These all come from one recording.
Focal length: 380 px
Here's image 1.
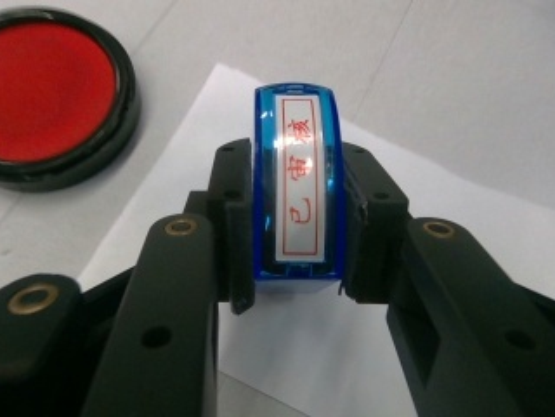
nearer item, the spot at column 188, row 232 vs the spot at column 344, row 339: the spot at column 188, row 232
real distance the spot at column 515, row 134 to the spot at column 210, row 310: 15.7cm
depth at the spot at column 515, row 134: 16.1cm
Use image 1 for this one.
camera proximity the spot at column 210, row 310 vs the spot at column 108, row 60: the spot at column 210, row 310
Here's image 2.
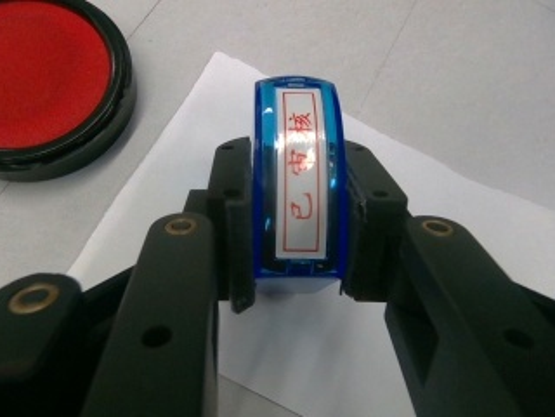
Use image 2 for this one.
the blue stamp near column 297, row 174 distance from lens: 7.6cm
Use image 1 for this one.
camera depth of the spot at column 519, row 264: 14.2cm
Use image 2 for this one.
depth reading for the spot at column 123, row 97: 12.5cm
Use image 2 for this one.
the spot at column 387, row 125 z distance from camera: 14.9cm
